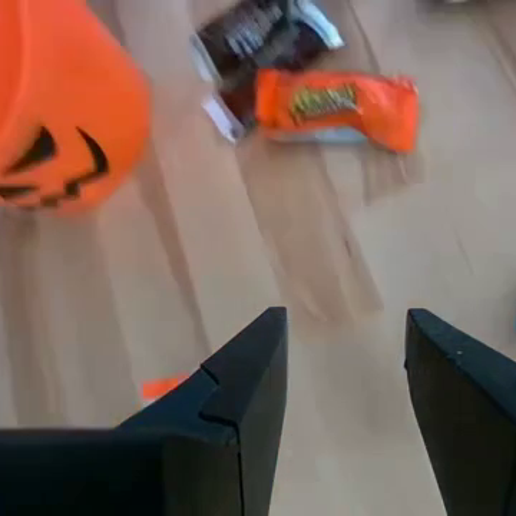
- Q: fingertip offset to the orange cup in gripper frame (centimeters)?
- 12.8 centimetres left, 5.1 centimetres up, 9.0 centimetres forward
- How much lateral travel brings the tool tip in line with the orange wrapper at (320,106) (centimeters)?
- 0.7 centimetres left
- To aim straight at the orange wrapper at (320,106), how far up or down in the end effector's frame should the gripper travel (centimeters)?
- 4.4 centimetres up
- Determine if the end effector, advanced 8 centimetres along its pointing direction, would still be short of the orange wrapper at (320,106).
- yep
